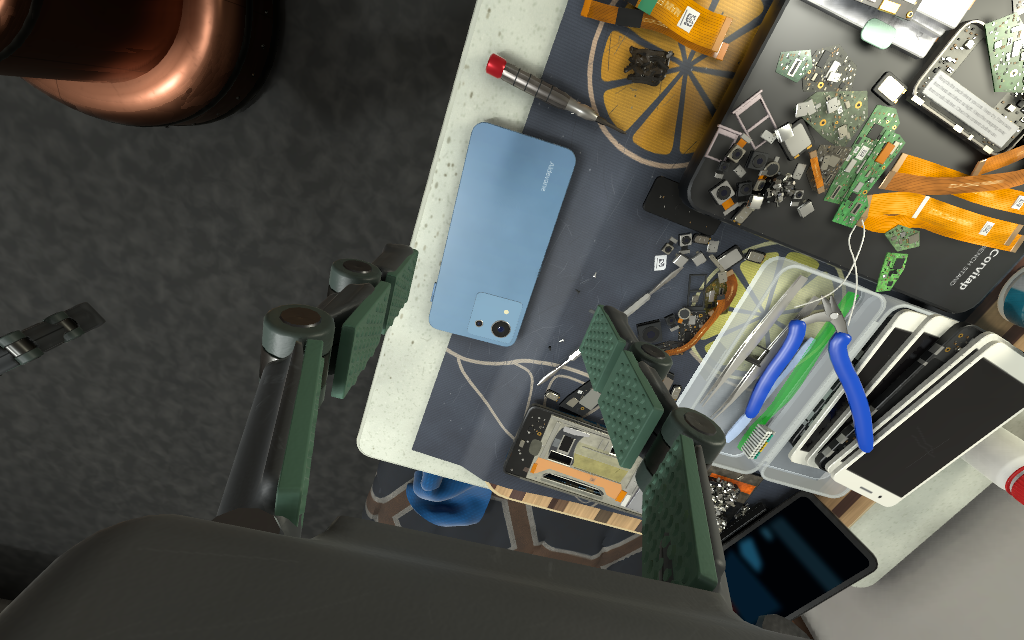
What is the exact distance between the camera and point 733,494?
0.423 meters

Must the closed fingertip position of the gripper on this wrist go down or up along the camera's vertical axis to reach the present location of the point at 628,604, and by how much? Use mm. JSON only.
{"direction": "down", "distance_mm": 32}

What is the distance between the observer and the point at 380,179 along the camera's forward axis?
1.025 meters

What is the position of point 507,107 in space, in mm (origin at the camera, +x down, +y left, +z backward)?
(-148, 3, -296)

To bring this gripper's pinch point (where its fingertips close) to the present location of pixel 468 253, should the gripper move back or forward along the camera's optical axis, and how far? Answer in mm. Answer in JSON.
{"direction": "forward", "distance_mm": 159}

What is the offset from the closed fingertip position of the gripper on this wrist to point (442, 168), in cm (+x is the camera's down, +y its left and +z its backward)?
(-11.2, 4.7, -14.3)

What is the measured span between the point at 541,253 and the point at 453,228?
0.229ft

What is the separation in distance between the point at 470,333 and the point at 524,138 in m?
0.158

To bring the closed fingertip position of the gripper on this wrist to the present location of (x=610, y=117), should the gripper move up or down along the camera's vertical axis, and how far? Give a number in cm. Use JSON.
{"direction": "up", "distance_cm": 14.1}

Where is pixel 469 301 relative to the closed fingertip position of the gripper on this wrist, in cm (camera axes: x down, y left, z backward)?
(-1.5, 3.1, -17.7)

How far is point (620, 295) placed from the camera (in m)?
0.343

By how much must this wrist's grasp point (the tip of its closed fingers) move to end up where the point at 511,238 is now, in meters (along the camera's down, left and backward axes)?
(-0.062, -0.003, -0.154)

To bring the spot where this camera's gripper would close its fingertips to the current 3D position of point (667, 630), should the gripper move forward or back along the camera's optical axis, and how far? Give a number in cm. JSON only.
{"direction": "back", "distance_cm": 12.6}

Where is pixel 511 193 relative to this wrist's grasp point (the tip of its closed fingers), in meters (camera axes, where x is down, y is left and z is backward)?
(-0.092, -0.003, -0.140)

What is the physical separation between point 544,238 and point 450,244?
0.237 ft

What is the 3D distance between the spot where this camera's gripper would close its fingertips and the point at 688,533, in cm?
10.3

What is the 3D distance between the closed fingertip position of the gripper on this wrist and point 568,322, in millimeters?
190

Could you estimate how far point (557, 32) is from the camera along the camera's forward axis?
0.275 meters

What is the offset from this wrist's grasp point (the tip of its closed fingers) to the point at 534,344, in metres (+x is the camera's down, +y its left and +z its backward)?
(0.021, -0.023, -0.196)

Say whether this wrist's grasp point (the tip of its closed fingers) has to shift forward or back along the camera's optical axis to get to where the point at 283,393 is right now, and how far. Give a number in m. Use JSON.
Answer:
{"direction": "back", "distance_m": 0.088}
